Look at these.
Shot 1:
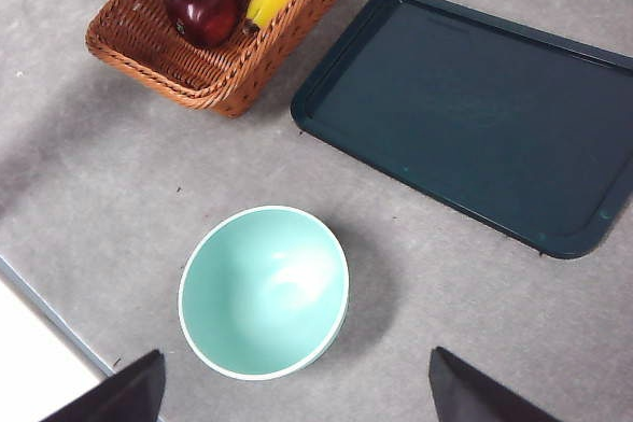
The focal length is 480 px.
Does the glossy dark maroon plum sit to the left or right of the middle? left
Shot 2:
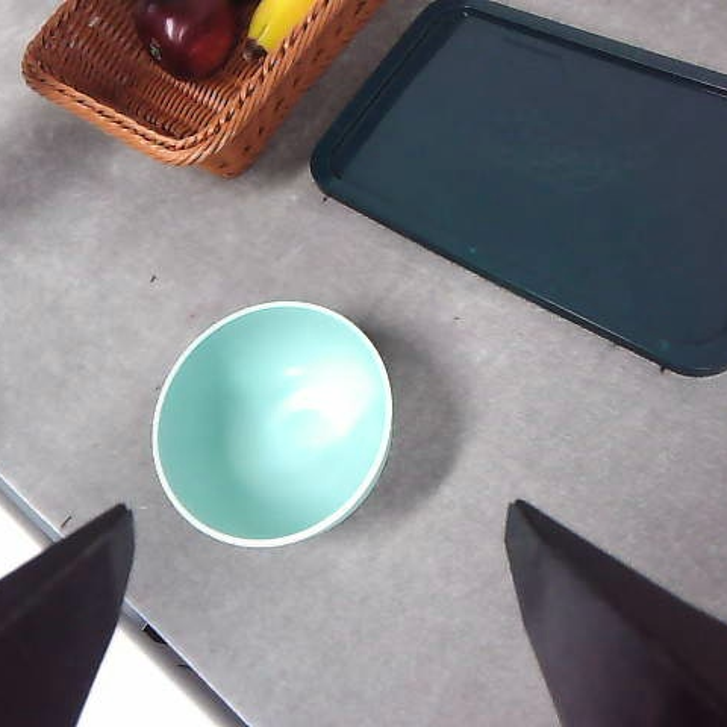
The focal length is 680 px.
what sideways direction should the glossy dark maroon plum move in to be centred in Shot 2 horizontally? right
